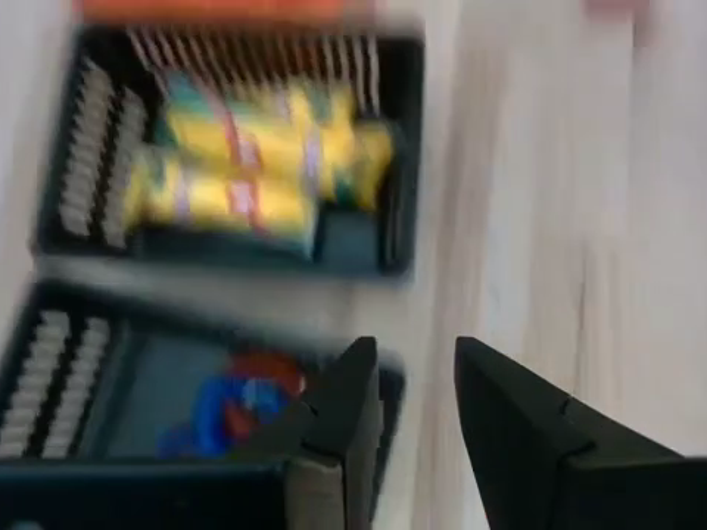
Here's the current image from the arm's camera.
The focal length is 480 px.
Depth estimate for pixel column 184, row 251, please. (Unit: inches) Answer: Pixel column 184, row 251 sits about 9.7 inches away.
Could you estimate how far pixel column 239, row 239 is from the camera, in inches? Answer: 9.6 inches from the camera.
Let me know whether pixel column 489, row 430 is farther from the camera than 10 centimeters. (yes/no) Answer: no
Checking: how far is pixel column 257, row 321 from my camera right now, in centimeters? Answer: Roughly 23.9 centimeters from the viewpoint.
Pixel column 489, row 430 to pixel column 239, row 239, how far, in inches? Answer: My estimate is 7.3 inches.
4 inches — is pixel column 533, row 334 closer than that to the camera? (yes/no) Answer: no
